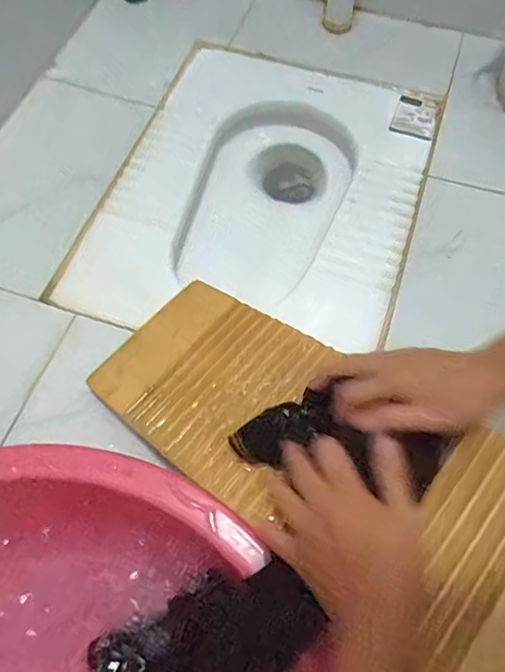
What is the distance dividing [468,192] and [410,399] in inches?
20.09

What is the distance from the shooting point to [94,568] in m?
0.512

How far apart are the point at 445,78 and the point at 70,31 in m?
0.788

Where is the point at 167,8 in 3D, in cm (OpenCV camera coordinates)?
(-17.4, -67.0, 103.3)

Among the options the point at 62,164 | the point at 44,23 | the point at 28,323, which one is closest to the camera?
the point at 28,323

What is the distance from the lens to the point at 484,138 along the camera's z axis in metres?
0.872

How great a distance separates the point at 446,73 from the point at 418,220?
0.514 m

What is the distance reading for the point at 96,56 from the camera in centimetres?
105.9

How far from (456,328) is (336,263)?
0.269 metres

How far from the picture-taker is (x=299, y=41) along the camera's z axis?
1027 mm

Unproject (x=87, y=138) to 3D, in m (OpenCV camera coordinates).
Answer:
(-0.286, -0.345, 0.879)

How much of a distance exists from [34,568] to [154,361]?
244mm

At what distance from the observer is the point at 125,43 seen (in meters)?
1.053

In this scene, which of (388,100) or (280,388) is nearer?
(280,388)

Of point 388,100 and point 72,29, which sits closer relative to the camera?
point 388,100

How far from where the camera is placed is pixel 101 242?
0.745 meters

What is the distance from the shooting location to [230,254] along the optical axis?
0.966 metres

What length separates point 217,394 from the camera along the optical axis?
1.787ft

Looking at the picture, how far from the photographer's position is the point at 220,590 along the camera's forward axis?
474mm

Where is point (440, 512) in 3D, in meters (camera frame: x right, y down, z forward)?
(0.147, 0.138, 0.395)

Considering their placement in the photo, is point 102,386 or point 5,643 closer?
point 5,643

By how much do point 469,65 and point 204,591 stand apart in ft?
3.635

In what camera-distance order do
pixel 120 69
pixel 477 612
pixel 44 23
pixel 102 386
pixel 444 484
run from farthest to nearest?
pixel 120 69
pixel 44 23
pixel 102 386
pixel 444 484
pixel 477 612
